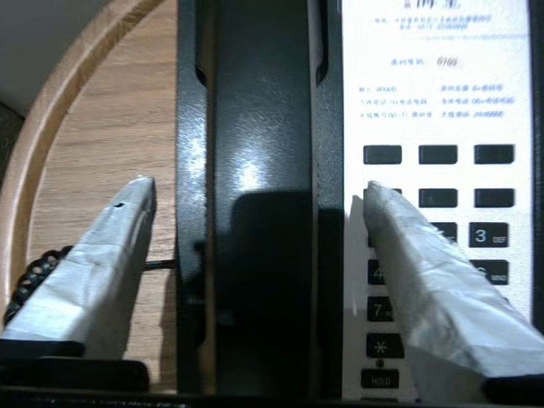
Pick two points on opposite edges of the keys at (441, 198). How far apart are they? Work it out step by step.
Actual size ≈ 1.5 cm
Endpoints: (419, 198), (457, 198)
Size in pixels = 457 − 419 = 38 px
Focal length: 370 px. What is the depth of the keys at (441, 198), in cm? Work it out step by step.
Depth = focal length × actual size / size in pixels = 370 × 1.5 / 38 = 14.6 cm
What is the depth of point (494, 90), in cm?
14.4
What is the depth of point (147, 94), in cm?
20.6
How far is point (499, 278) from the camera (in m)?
0.14
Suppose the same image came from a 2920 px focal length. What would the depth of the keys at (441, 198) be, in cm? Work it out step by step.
Depth = focal length × actual size / size in pixels = 2920 × 1.5 / 38 = 115.3 cm
